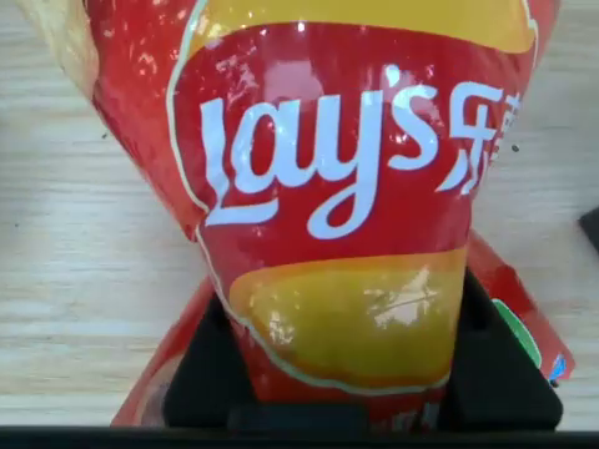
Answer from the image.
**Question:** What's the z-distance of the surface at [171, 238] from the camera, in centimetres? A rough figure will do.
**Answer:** 19

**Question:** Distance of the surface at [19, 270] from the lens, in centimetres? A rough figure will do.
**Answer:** 19

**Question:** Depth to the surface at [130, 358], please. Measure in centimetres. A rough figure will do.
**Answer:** 17

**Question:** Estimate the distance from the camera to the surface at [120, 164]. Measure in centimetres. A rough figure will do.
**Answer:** 20

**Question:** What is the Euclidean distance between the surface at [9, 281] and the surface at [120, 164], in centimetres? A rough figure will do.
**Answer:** 7

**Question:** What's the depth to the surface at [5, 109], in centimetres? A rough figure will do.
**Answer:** 21

